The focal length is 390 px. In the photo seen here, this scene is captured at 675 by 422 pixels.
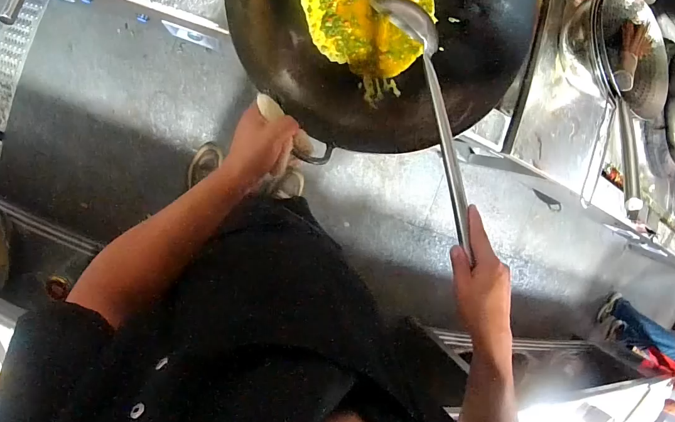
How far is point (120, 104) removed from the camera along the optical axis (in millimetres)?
1200

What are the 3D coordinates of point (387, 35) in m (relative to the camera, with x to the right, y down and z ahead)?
(0.083, -0.287, 0.588)

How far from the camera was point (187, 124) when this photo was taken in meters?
1.29

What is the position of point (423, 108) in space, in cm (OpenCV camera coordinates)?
(14.1, -16.5, 60.6)

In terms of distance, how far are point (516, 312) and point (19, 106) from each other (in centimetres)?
253.1

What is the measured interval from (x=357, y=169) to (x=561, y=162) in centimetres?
84.5

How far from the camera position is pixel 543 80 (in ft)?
2.35

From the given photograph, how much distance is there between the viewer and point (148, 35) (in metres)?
1.19

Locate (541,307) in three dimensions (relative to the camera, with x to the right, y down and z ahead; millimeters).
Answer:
(1173, 584, 1976)

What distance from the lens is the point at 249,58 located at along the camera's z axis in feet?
1.47

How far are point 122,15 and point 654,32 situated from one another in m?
1.65

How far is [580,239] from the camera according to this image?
6.524 ft

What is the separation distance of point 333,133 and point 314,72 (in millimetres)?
99

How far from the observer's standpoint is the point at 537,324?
195.6 cm

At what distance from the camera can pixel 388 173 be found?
1.53 m

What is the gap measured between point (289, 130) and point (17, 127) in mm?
1369

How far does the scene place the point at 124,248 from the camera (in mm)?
357

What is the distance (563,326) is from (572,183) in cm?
170.7
